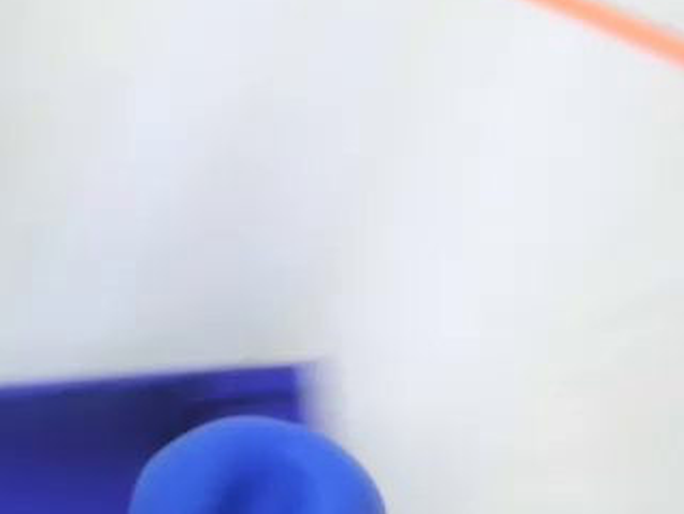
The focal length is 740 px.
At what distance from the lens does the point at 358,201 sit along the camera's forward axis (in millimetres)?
238

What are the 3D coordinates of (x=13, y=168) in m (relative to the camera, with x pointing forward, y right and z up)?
(0.228, -0.103, 0.029)

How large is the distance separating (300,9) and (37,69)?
0.087 metres

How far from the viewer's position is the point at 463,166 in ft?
0.804

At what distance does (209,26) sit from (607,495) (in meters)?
0.184

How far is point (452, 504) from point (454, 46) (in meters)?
0.143

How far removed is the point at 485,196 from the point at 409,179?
0.023 metres

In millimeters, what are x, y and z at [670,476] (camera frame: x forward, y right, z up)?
(218, 89, -61)

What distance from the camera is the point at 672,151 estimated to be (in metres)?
0.253

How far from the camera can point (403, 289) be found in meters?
0.232

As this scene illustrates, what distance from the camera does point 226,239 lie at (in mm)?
229

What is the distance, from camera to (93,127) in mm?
234

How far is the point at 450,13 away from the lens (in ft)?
0.850

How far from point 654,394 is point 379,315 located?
0.079 metres

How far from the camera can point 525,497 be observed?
21.2 centimetres

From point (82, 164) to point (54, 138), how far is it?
0.042 feet

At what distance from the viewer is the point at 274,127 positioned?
0.791ft

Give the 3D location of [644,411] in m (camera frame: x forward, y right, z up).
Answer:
(0.225, 0.084, -0.044)
